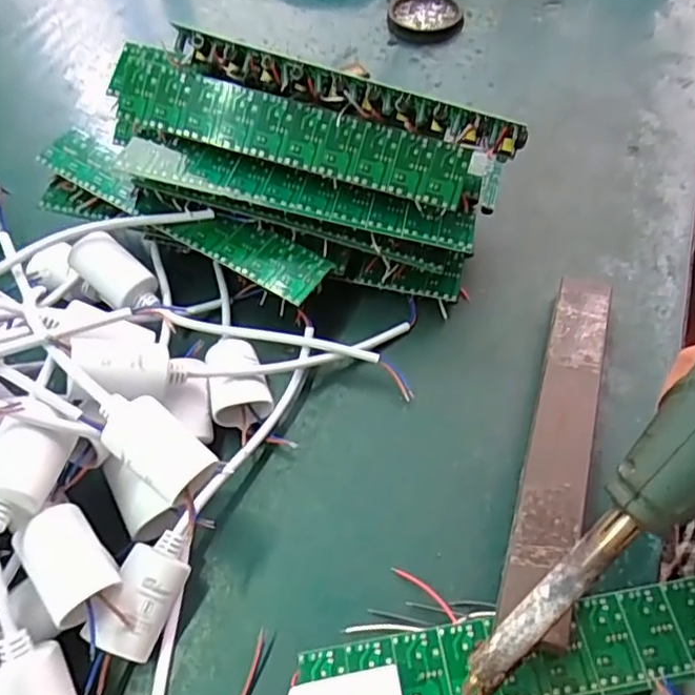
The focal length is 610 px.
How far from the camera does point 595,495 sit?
303 mm

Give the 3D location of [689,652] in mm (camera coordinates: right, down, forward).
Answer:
(147, 131, 251)

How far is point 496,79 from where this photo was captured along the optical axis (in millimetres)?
483

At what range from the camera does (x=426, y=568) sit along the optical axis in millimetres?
295

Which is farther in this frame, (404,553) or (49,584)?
(404,553)

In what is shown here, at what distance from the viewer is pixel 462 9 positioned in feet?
1.731

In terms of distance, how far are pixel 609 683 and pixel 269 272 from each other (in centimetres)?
26.4

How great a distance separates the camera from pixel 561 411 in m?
0.311

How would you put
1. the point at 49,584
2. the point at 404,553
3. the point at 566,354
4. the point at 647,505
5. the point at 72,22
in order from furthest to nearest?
1. the point at 72,22
2. the point at 566,354
3. the point at 404,553
4. the point at 49,584
5. the point at 647,505

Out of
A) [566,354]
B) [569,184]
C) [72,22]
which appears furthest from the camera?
[72,22]

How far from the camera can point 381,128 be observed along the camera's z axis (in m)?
0.344

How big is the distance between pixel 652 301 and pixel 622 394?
0.075 m

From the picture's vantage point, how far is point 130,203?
38.1 centimetres

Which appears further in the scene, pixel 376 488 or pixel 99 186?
pixel 99 186

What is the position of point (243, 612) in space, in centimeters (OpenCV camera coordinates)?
(-4.9, 12.5, 28.8)

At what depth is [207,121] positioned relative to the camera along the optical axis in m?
0.359

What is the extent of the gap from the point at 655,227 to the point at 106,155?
36.0cm

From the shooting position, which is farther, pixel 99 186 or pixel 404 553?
pixel 99 186

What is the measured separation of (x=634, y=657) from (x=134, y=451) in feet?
0.759

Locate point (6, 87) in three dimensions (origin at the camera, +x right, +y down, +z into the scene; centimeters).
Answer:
(-28.3, -21.6, 52.7)

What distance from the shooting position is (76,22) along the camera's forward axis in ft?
1.922

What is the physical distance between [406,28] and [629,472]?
454 mm

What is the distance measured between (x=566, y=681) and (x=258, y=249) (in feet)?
0.890
